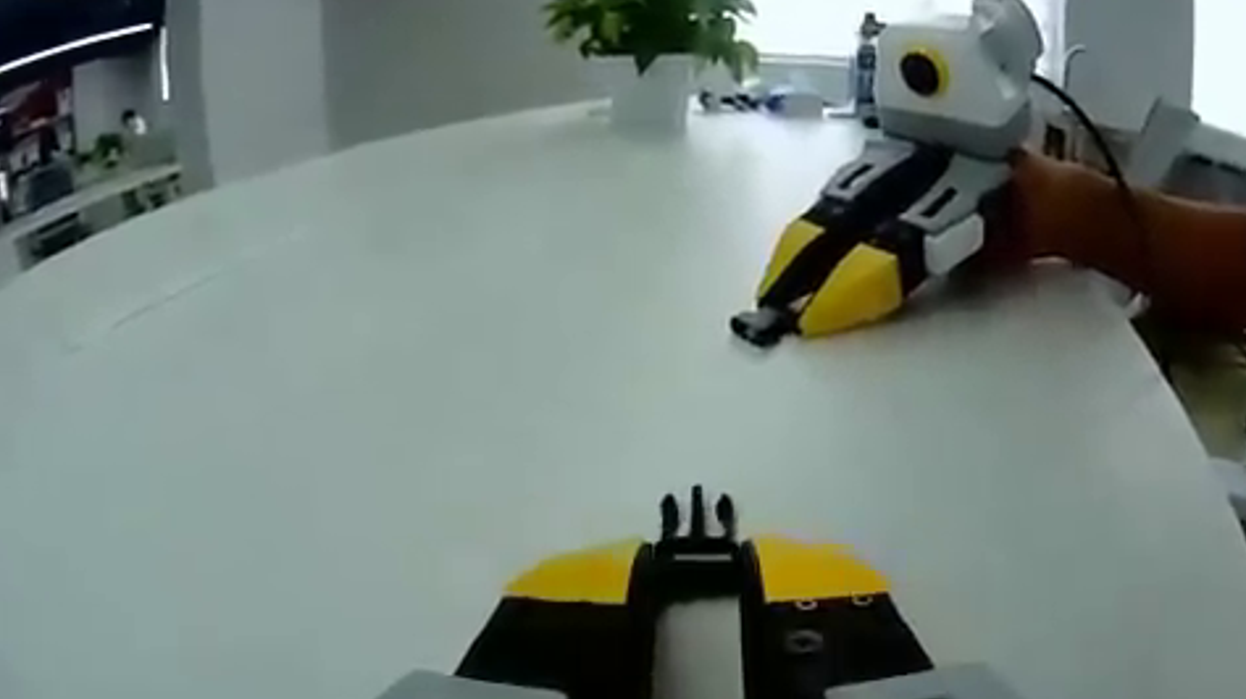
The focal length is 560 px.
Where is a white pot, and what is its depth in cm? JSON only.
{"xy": [645, 103], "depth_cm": 86.8}
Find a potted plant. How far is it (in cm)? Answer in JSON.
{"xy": [650, 17], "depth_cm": 78.8}
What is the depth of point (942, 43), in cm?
23.1
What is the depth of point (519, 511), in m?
0.14
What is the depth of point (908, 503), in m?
0.14
